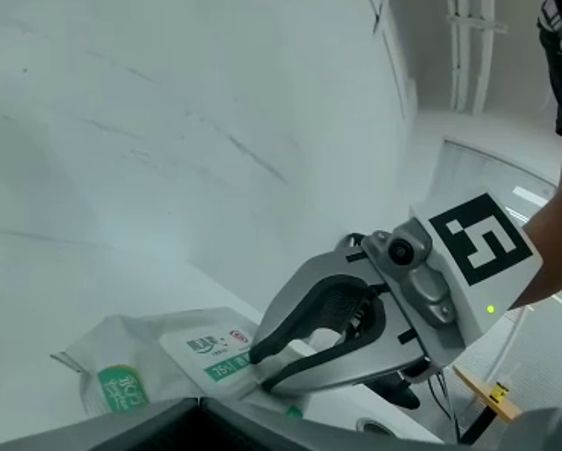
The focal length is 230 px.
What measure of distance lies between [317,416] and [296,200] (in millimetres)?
802

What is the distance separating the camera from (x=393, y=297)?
16.1cm

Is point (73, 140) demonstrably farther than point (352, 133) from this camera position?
No

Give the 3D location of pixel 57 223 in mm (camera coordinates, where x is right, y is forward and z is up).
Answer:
(-380, 286, 31)

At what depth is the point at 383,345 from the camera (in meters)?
0.135

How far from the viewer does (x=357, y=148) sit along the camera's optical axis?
134.1 cm

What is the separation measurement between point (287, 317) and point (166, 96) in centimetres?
49.1

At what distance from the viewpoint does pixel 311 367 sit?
0.392 ft

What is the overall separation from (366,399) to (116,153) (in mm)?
596

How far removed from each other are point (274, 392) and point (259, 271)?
0.768m

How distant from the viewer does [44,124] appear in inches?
9.81

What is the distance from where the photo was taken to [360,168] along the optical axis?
4.757 feet

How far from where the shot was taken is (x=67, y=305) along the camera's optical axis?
152 mm

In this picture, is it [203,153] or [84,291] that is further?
[203,153]

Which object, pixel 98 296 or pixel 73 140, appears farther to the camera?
pixel 73 140

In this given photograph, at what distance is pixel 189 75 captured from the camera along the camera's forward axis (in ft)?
1.511

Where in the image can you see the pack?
[154, 374]

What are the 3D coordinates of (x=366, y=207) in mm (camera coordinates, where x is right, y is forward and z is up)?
(626, 1798, 140)
